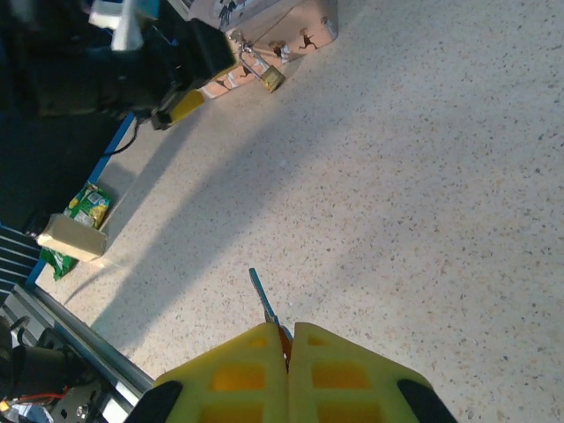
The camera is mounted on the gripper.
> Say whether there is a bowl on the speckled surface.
No, there isn't.
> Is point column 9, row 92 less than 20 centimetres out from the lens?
no
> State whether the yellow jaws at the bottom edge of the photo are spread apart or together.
Together
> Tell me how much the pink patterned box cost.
I can't tell the box's price from the photo.
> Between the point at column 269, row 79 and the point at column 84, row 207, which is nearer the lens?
the point at column 269, row 79
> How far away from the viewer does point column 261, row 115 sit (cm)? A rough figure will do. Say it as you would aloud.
forty-nine centimetres
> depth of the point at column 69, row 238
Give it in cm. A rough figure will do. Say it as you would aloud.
fifty-one centimetres
